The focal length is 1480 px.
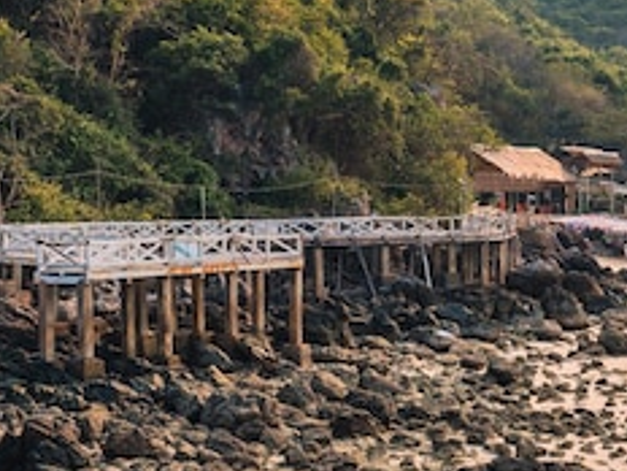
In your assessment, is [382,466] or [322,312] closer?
[382,466]

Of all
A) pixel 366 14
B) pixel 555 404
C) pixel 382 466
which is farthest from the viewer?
pixel 366 14

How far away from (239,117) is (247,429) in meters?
29.3

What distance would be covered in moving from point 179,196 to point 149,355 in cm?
1724

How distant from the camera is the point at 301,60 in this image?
188 ft

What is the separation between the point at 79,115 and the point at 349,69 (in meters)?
14.4

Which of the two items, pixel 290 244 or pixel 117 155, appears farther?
pixel 117 155

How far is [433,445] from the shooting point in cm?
3001

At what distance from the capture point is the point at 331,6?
233 feet

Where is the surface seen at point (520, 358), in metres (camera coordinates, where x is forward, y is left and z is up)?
(41.07, -5.76, -3.44)

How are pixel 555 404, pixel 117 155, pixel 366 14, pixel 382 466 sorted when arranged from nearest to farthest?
pixel 382 466 < pixel 555 404 < pixel 117 155 < pixel 366 14

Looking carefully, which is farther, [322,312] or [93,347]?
[322,312]

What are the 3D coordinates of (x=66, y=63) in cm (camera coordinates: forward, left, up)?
(5563, 889, 623)

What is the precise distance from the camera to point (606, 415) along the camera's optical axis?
33049 mm

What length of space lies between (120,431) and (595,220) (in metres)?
47.8

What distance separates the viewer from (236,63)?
57.1m

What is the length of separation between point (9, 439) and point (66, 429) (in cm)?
313

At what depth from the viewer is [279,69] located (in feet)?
188

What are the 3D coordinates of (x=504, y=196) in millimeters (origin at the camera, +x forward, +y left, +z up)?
(77665, -10015, 2074)

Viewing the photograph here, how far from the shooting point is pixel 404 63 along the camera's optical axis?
70.4m

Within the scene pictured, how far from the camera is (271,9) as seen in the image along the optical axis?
61812 mm

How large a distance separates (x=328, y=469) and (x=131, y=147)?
27421mm

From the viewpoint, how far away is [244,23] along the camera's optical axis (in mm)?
60128
